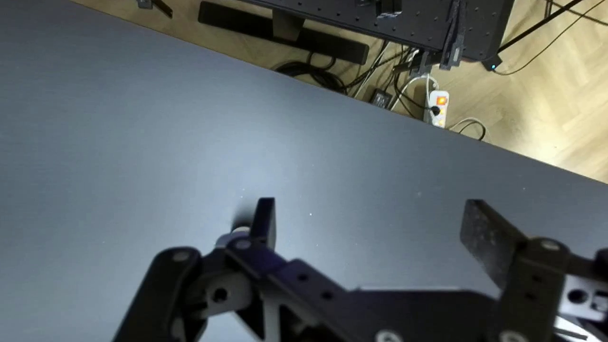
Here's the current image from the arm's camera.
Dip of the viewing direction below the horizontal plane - 76 degrees
